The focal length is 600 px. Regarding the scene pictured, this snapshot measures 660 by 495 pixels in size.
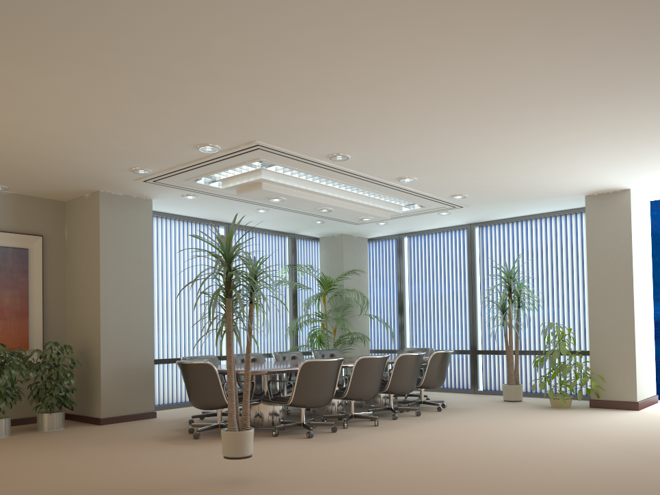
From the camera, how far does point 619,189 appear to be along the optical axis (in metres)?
8.48

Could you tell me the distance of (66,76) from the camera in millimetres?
4564

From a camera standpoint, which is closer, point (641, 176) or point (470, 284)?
point (641, 176)

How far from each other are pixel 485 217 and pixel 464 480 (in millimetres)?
6600

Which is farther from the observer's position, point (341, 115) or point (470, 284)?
point (470, 284)

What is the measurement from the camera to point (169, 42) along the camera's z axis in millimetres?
4092

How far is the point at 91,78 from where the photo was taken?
461cm

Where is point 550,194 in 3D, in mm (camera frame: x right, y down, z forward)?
(3124, -740, 8734)

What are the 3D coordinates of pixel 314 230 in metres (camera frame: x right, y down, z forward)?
(-0.29, -0.31, 11.26)

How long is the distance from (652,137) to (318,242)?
705 centimetres

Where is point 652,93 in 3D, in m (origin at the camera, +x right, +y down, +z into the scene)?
(2.63, -1.25, 5.12)

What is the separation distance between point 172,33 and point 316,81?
1.18 metres

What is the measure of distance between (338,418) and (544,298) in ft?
15.2

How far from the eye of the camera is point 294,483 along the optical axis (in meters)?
4.38

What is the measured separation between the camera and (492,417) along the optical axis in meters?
7.64

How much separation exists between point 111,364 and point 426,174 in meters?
4.69

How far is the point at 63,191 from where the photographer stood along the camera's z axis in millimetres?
7947

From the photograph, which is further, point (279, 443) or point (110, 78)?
point (279, 443)

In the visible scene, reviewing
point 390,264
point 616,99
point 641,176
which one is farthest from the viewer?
point 390,264

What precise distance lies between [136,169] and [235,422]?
12.0 feet

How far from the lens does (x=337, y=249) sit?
11780 millimetres

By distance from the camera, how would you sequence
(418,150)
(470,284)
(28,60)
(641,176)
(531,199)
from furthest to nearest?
(470,284), (531,199), (641,176), (418,150), (28,60)

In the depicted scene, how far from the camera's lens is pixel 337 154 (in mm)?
6583
